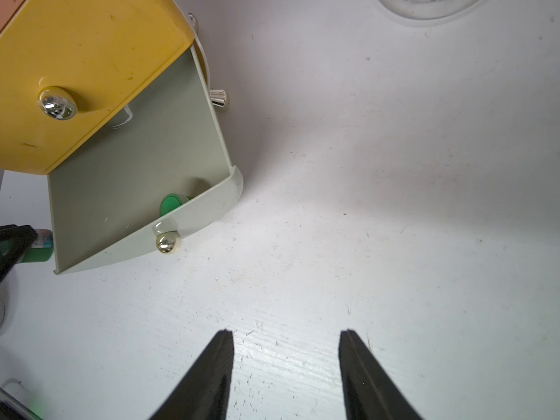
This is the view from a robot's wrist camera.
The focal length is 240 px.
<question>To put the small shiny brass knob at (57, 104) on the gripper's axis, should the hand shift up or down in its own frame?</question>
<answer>Up</answer>
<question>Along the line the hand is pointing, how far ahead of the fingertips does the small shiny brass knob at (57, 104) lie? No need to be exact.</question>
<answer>Roughly 5 in</answer>
